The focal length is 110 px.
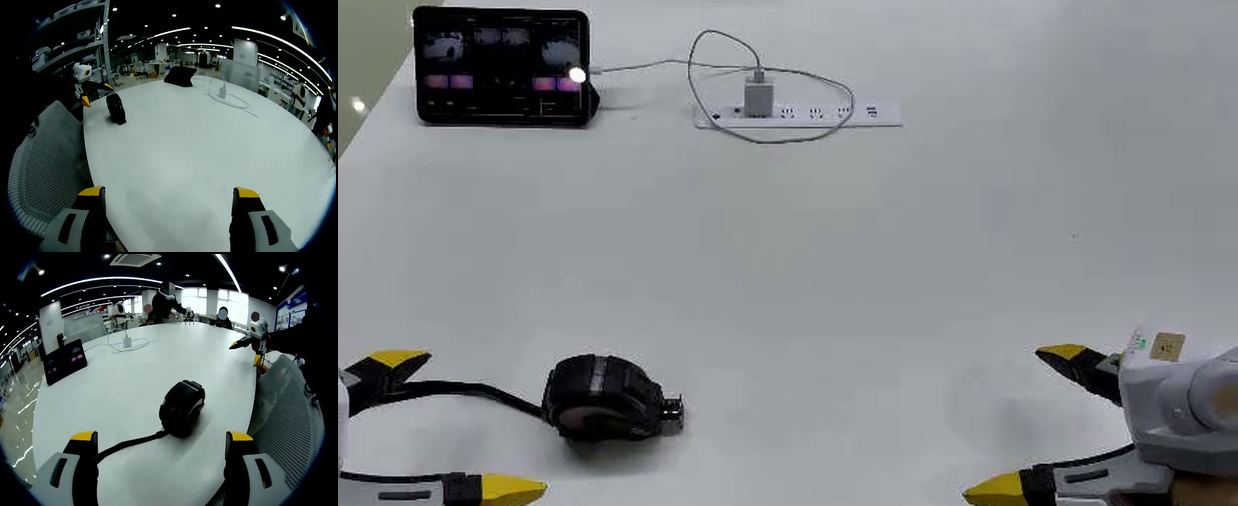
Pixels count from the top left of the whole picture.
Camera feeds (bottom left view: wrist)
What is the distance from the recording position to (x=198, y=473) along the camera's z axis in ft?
0.42

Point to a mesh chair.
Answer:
[288, 411]

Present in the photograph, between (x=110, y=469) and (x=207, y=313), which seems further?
(x=207, y=313)

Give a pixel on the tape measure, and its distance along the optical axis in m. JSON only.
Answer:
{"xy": [181, 405], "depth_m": 0.148}

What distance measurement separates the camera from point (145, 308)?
284.1cm

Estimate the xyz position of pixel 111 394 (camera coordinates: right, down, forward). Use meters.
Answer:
(-0.144, 0.034, 0.272)

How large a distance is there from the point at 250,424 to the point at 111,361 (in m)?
0.54

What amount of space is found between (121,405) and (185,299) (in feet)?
22.85

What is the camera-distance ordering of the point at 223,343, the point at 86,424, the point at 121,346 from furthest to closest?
the point at 223,343 > the point at 121,346 > the point at 86,424

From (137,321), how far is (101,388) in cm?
371.0

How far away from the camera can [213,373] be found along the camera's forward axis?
1.184ft

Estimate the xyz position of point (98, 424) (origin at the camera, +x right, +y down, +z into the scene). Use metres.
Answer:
(-0.144, 0.092, 0.195)

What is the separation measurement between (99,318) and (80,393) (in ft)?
3.43

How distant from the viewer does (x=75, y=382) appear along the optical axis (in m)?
0.31

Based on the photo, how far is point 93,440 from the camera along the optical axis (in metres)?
0.07

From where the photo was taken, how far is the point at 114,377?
1.100ft

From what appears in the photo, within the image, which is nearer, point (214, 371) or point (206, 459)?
point (206, 459)

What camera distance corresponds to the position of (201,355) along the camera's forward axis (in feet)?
1.60

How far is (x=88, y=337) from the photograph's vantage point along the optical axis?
0.86m
